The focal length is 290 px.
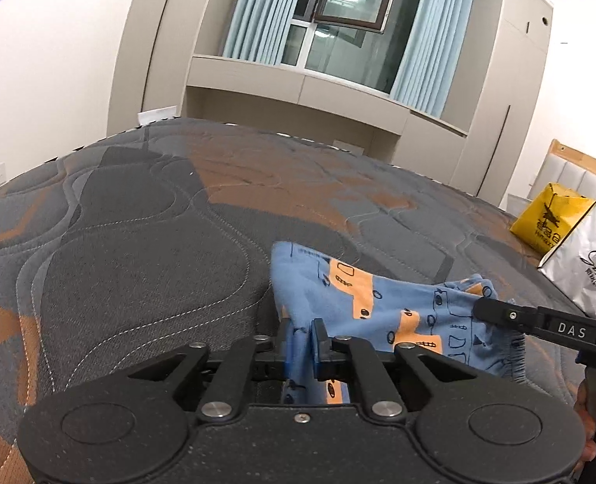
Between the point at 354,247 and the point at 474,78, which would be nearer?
the point at 354,247

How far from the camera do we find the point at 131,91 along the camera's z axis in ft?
4.719

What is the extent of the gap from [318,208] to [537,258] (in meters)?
0.786

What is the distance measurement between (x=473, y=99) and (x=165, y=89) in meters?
2.052

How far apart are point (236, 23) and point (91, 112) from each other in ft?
3.891

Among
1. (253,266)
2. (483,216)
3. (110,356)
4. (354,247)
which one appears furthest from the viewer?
(483,216)

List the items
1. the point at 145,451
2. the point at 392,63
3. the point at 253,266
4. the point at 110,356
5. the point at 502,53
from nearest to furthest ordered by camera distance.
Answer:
the point at 145,451 → the point at 110,356 → the point at 253,266 → the point at 502,53 → the point at 392,63

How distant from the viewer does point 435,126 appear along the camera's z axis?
1.641m

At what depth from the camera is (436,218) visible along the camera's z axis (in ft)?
2.299

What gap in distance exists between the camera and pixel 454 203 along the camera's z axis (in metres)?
0.979

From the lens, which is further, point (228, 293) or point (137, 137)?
point (137, 137)

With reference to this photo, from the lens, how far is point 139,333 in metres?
0.192

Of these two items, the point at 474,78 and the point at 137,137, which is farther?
the point at 474,78

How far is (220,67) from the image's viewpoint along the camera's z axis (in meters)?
1.447

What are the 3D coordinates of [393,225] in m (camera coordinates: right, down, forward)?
(0.188, -0.033, 0.550)

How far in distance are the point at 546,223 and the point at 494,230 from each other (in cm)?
20.2

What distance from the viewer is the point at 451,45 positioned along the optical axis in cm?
170.4

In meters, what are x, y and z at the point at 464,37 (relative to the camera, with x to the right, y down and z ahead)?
(1.361, -1.732, 1.649)

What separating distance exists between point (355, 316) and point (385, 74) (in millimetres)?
2627

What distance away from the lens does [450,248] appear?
52.9cm

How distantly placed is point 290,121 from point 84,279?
1.954 metres

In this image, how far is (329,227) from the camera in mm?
456

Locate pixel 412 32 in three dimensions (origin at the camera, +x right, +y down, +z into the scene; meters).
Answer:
(0.867, -1.647, 1.679)
